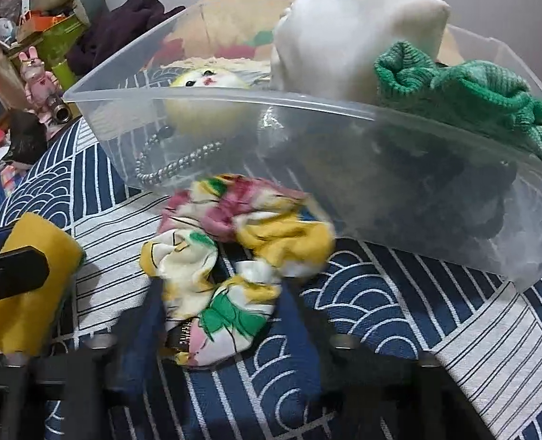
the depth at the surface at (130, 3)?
approx. 57.2 centimetres
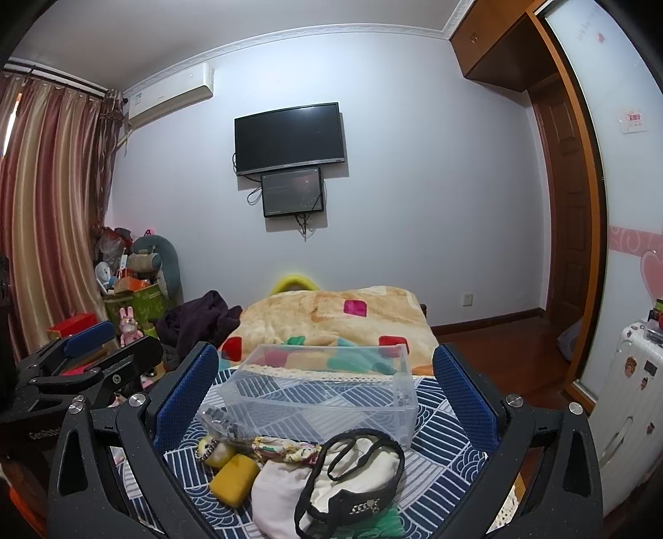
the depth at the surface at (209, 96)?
approx. 148.7 centimetres
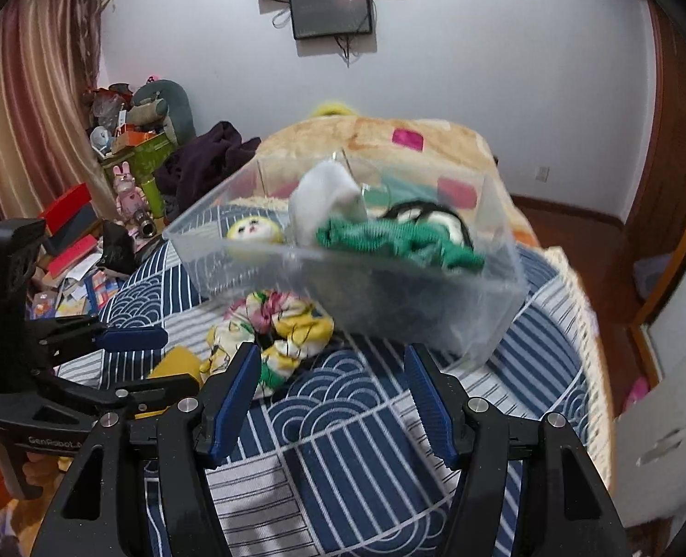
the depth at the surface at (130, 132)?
approx. 108.1 centimetres
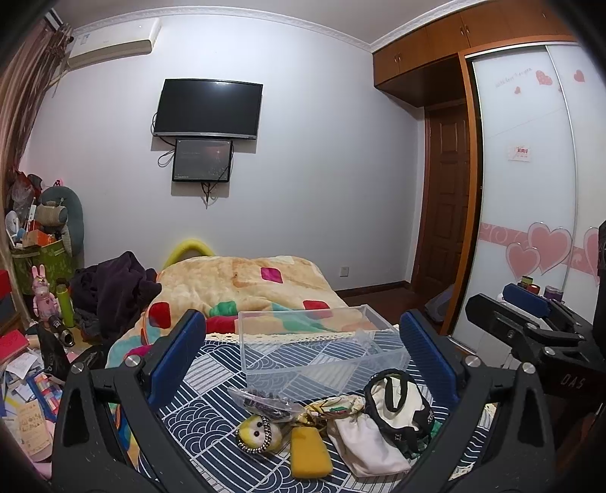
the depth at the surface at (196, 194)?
approx. 144.3 centimetres
